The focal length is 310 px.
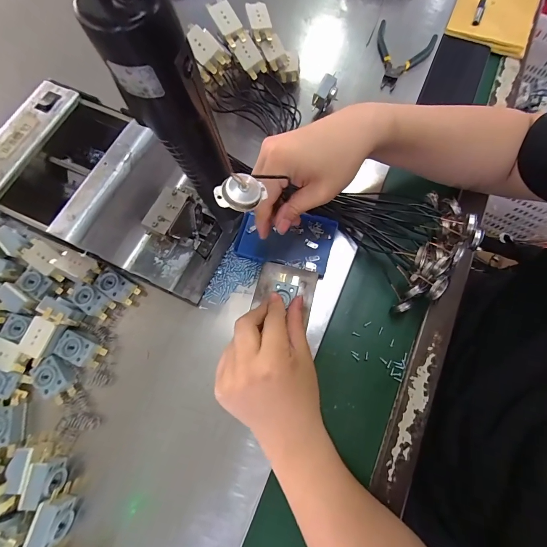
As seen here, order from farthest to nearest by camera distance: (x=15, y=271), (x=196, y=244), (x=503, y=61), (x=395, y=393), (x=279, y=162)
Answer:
1. (x=503, y=61)
2. (x=15, y=271)
3. (x=395, y=393)
4. (x=196, y=244)
5. (x=279, y=162)

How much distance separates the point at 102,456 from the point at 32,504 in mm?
58

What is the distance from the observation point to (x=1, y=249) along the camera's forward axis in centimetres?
39.7

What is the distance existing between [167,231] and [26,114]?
15.4cm

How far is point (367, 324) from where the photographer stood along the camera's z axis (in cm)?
36.7

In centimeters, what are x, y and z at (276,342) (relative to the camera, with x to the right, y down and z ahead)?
(0.4, 5.9, 27.0)

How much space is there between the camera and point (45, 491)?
0.322m

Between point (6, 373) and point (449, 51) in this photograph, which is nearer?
point (6, 373)

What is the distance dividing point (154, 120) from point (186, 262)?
0.491 feet

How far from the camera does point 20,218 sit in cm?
26.5

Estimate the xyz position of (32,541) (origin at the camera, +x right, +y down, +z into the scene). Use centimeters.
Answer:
(-21.2, 23.8, 31.2)

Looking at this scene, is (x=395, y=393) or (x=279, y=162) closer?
(x=279, y=162)

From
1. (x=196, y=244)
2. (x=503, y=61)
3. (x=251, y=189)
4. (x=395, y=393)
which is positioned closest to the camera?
(x=251, y=189)

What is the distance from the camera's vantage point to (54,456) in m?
0.345

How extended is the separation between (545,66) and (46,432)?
6.264ft

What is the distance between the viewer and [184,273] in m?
0.309

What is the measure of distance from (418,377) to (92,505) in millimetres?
363

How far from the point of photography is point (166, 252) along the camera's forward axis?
30.7 centimetres

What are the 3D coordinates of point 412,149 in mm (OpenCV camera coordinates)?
(139, -123, 289)

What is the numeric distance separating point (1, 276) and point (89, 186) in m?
0.219

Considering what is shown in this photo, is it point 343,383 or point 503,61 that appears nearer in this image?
point 343,383

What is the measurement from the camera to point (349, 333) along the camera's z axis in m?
0.367

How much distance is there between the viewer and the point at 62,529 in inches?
12.65
